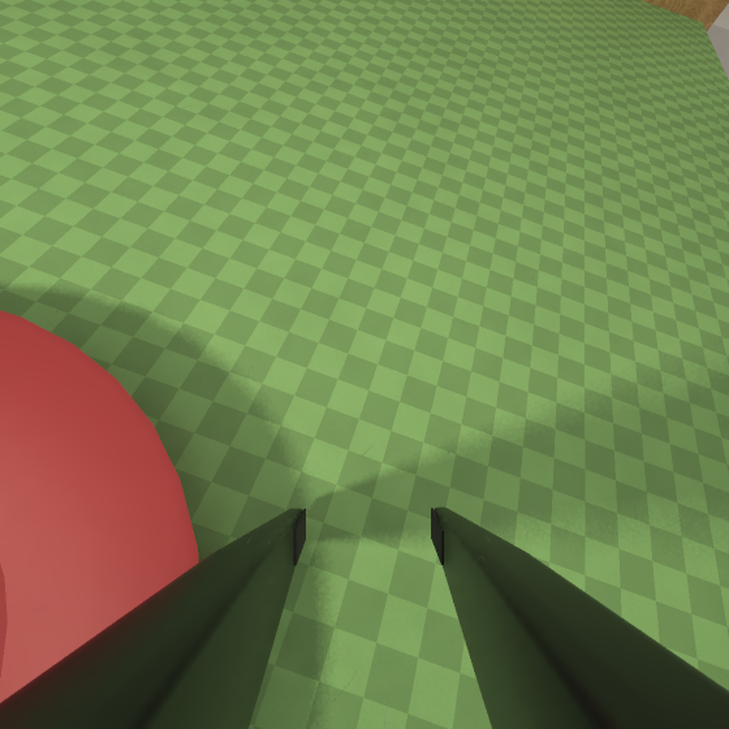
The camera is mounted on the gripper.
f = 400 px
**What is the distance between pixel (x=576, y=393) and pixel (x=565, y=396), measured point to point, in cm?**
0.6 cm.

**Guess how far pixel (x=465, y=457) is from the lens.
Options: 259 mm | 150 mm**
150 mm

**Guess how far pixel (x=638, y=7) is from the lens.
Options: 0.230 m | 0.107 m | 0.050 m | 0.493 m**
0.493 m

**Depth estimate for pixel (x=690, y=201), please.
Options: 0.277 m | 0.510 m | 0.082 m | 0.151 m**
0.277 m

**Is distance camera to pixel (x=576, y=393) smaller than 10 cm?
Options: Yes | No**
No

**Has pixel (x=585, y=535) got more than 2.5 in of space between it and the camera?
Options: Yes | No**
Yes

